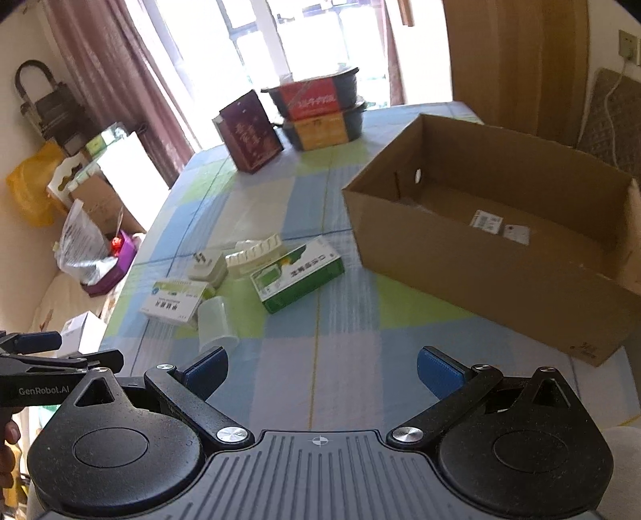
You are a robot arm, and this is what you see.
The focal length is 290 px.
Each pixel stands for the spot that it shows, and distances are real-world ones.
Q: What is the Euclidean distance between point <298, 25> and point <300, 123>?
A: About 138.2 cm
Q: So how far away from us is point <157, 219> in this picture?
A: About 62.6 cm
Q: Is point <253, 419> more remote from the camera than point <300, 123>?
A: No
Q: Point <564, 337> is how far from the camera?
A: About 22.7 cm
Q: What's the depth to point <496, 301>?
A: About 26.6 cm
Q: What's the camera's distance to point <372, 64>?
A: About 148.3 cm
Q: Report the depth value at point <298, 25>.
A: About 129.0 cm
